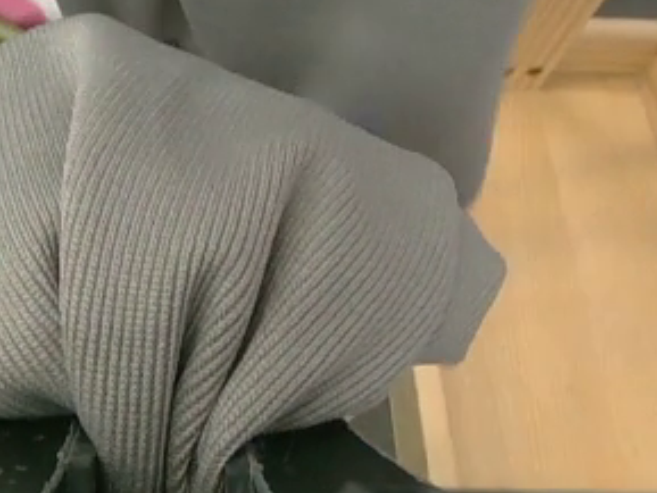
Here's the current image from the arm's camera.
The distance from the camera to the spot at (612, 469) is 0.578 m.
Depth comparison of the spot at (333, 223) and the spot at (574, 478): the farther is the spot at (574, 478).
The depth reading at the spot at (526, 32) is 0.617 m.
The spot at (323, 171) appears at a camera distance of 0.097 m.
